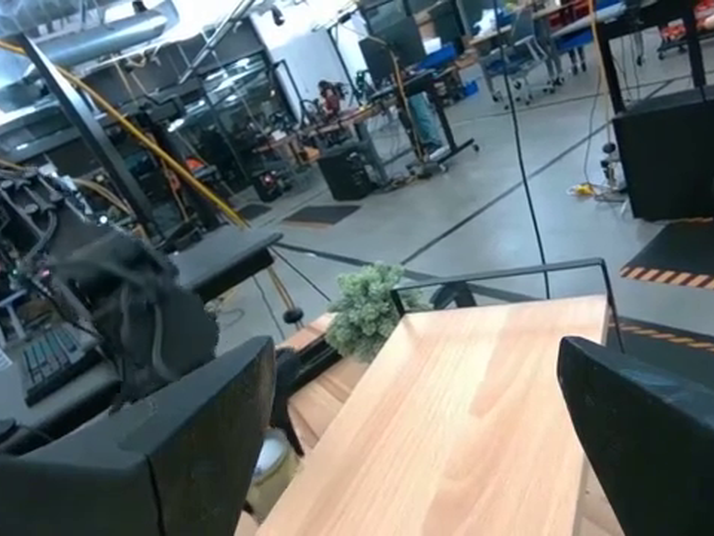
**Estimate the camera's range to point (x=488, y=213). I need it in metres. Leave out the unit.**
3.30

**Tell which is farther away: point (x=646, y=331) or point (x=109, y=64).**
point (x=109, y=64)

**Quick sanity check: point (x=582, y=423) more than 0.18 m out from the camera? (Y/N)**
N

